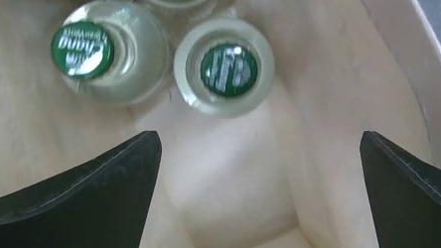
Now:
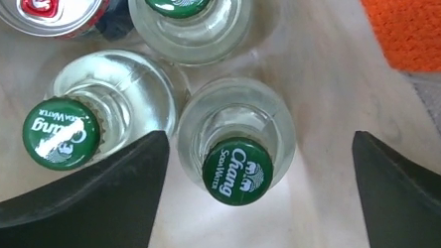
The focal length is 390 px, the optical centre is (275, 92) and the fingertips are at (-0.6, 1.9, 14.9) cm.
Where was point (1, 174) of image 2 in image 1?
[29, 98]
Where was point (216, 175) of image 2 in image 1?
[211, 74]
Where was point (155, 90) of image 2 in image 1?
[153, 33]
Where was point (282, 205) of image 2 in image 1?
[270, 132]
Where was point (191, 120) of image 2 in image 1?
[185, 50]
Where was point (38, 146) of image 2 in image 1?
[64, 60]
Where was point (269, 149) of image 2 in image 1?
[253, 55]
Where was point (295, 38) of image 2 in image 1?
out of view
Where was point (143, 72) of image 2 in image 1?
[141, 16]
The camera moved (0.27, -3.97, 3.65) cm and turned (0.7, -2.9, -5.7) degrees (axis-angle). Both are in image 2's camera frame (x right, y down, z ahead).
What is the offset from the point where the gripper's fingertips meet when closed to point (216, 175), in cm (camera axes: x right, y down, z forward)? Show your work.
Same point in image 1: (211, 74)
Lens distortion: small
Without the rotation = (211, 74) rotated by (-0.7, 2.9, 5.7) degrees = (233, 74)
Disparity in y = 74 - 175 = -101 px
Pixels from centre = 74 - 92 = -18 px
Depth = (focal length · move down - pixels from centre · move ahead) / disparity = (390 · (-3.97) - (-18) · 3.65) / (-101) = (-1548.3 - (-65.7)) / (-101) = -1482.6 / (-101) = 14.7 cm
Right of the camera = (x - centre x) · depth / focal length = (216 - 275) · 14.7 / 390 = -2.2 cm
Down from the camera = (y - centre y) · depth / focal length = (175 - 92) · 14.7 / 390 = 3.1 cm
Offset = (right, down, depth) - fingertips = (-2.2, 3.1, 14.7) - (-0.6, 1.9, 14.9) = (-1.6, 1.2, -0.2) cm
Between the fingers? yes
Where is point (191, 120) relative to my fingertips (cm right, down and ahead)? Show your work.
Same point in image 1: (185, 50)
Lens distortion: small
Without the rotation = (185, 50) rotated by (-0.7, 2.9, 5.7) degrees = (210, 48)
Disparity in y = 48 - 120 = -72 px
Pixels from centre = 48 - 92 = -44 px
Depth = (focal length · move down - pixels from centre · move ahead) / disparity = (390 · (-3.97) - (-44) · 3.65) / (-72) = (-1548.3 - (-160.6)) / (-72) = -1387.7 / (-72) = 19.3 cm
Right of the camera = (x - centre x) · depth / focal length = (191 - 275) · 19.3 / 390 = -4.2 cm
Down from the camera = (y - centre y) · depth / focal length = (120 - 92) · 19.3 / 390 = 1.4 cm
Offset = (right, down, depth) - fingertips = (-4.2, 1.4, 19.3) - (-0.6, 1.9, 14.9) = (-3.6, -0.5, 4.4) cm
Between the fingers? no
